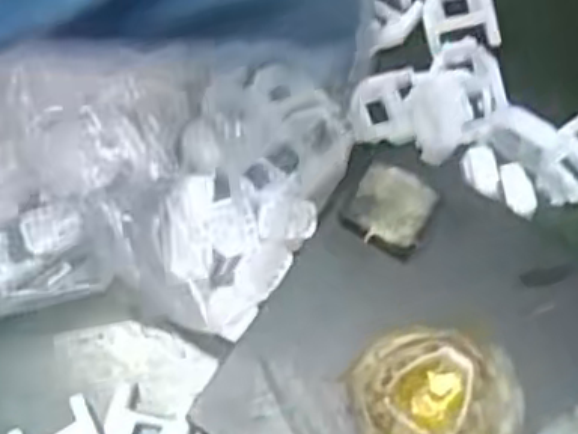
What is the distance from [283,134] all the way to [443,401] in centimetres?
9.6

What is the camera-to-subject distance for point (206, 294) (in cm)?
27.3

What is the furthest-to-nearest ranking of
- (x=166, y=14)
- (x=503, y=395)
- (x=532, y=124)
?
(x=532, y=124) > (x=503, y=395) > (x=166, y=14)

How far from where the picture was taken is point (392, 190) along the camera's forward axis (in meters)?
0.255

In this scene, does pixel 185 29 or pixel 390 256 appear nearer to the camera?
pixel 185 29

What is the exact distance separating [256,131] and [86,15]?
0.089 m

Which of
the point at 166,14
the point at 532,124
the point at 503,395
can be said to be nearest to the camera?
the point at 166,14

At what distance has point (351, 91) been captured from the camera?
0.958ft

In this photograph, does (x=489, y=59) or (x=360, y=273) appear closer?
(x=360, y=273)

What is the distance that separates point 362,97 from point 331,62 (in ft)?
0.045

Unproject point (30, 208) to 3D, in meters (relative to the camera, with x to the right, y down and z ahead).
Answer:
(-0.073, -0.002, 0.286)

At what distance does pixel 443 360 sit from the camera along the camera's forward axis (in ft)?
0.782

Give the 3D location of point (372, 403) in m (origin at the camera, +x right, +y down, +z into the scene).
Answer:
(0.020, 0.044, 0.237)

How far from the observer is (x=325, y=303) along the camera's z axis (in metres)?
0.258

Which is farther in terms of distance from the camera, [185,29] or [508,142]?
[508,142]

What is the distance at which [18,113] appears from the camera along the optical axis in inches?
10.68

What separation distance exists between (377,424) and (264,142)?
95mm

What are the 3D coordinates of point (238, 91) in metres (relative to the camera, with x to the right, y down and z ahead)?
(-0.015, -0.037, 0.296)

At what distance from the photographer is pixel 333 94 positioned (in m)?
0.293

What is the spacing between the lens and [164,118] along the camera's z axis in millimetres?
298

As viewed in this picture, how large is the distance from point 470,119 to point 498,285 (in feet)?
0.177

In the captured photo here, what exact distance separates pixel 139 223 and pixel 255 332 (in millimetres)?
43

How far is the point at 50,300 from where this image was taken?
10.91 inches
